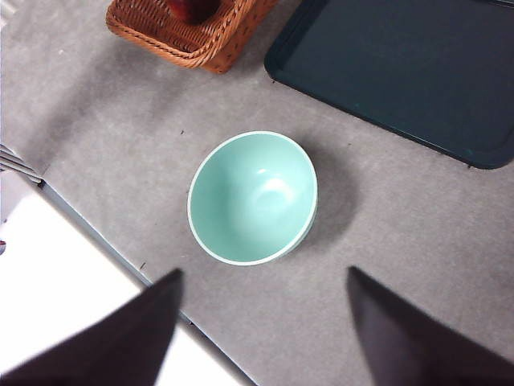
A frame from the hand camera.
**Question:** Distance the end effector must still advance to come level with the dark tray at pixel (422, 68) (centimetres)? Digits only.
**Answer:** 25.8

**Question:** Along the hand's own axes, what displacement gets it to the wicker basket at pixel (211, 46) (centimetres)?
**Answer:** left by 5.3, up by 7.7, forward by 29.5

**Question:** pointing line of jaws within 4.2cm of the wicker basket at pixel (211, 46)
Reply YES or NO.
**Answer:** NO

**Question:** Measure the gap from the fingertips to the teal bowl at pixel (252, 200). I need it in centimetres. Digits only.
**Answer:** 24.5

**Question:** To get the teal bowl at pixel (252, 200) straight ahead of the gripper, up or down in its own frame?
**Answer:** down

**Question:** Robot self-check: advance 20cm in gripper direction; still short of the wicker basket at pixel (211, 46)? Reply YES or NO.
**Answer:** YES

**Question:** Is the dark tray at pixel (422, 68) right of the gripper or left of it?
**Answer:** right

